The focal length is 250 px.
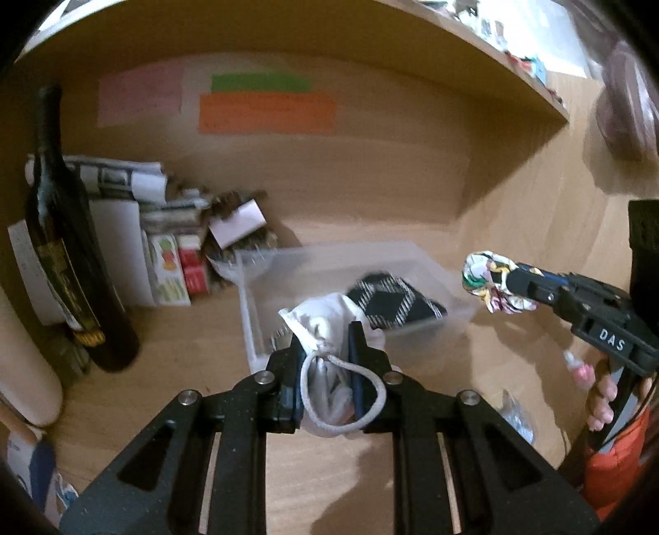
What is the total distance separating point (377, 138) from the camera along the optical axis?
1.263 feet

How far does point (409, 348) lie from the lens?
0.254 meters

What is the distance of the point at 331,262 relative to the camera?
1.135 ft

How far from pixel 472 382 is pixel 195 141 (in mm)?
493

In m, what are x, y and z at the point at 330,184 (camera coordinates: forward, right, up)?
(0.407, 0.001, 0.136)

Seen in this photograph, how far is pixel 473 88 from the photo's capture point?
0.266m

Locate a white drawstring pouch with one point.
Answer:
(325, 325)

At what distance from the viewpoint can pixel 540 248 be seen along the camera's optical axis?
0.332m

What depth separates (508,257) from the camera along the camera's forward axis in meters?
0.400

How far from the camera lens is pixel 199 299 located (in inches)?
12.39

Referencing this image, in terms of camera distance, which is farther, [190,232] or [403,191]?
[403,191]

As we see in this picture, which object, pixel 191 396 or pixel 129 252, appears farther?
pixel 129 252

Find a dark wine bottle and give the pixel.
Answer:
(66,247)

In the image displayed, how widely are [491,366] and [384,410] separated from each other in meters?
0.311

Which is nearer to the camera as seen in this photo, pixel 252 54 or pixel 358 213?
pixel 252 54

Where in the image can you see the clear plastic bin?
[416, 255]

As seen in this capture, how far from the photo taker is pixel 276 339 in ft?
0.927

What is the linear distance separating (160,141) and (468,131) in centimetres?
57.0

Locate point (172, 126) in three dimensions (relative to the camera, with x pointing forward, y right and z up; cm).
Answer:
(26.4, -22.2, 19.6)

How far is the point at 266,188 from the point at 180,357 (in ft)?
0.893
